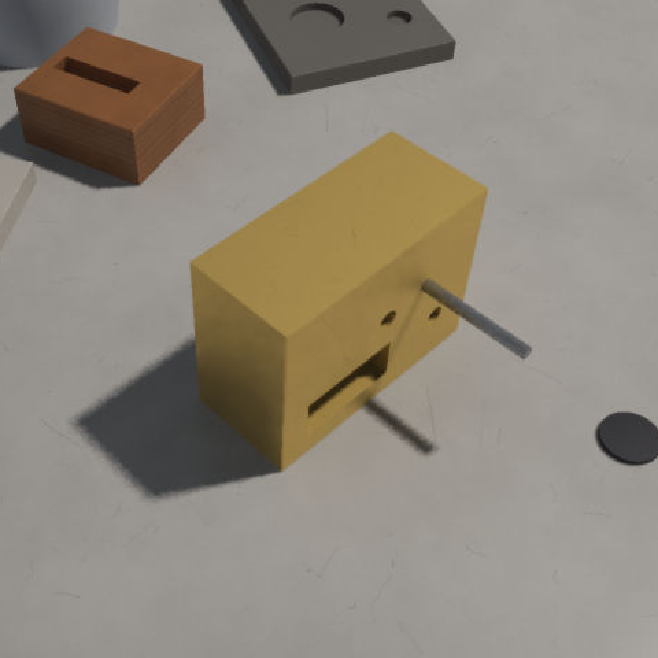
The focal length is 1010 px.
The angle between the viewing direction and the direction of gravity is 41 deg.
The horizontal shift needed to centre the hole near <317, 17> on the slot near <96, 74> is 13 cm.
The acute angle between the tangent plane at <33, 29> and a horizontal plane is 83 deg.
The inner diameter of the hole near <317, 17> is 3 cm.
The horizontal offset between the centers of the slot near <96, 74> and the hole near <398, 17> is 17 cm.
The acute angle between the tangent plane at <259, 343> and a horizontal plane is 90 deg.
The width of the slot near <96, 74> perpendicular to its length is 1 cm.
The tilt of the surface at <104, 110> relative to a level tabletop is 0 deg.
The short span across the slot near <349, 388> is 2 cm.
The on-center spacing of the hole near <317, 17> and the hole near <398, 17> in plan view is 4 cm.
